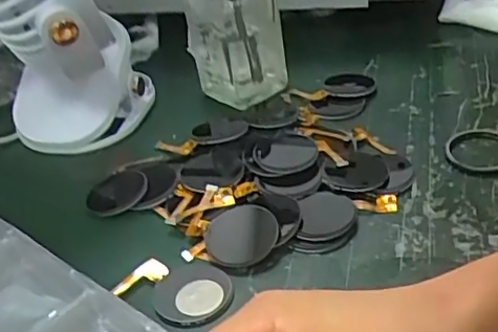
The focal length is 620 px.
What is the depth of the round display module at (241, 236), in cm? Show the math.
Edges: (203, 235), (279, 235)
Real size ≈ 4.2 cm
Apparent size = 279 - 203 = 76 px
Distance = focal length × real size / apparent size = 620 × 4.2 / 76 = 34.3 cm
